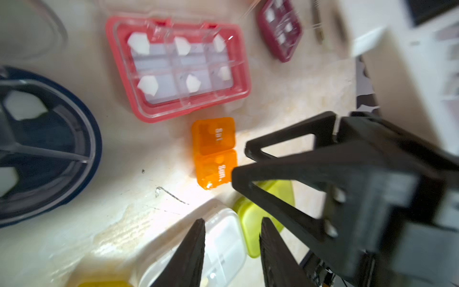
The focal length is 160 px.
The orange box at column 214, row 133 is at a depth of 144 mm.
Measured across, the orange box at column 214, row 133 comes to 41 mm.
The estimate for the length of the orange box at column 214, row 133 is 57 mm.
